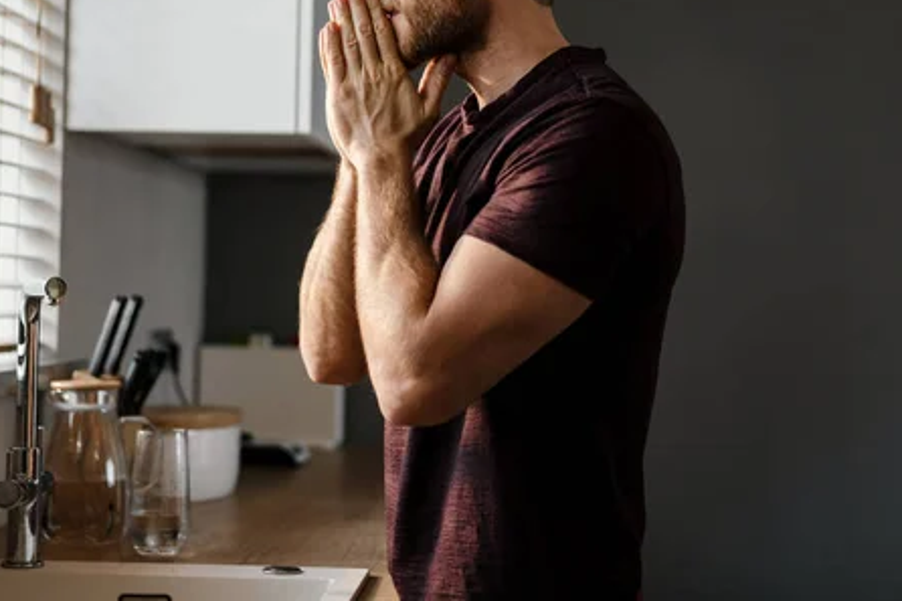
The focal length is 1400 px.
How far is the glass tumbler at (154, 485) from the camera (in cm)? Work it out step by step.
Edges: (161, 428), (156, 557)
Actual size: about 16.3 cm
Size in the image = sqrt((161 - 156)^2 + (557 - 428)^2) = 129 px
Depth = focal length * actual size / size in the image = 1400 * 16.3 / 129 = 176.9 cm
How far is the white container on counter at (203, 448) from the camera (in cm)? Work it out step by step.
Edges: (145, 415), (241, 415)
Actual size: about 15.0 cm
Size in the image = 241 - 145 = 96 px
Depth = focal length * actual size / size in the image = 1400 * 15.0 / 96 = 218.8 cm
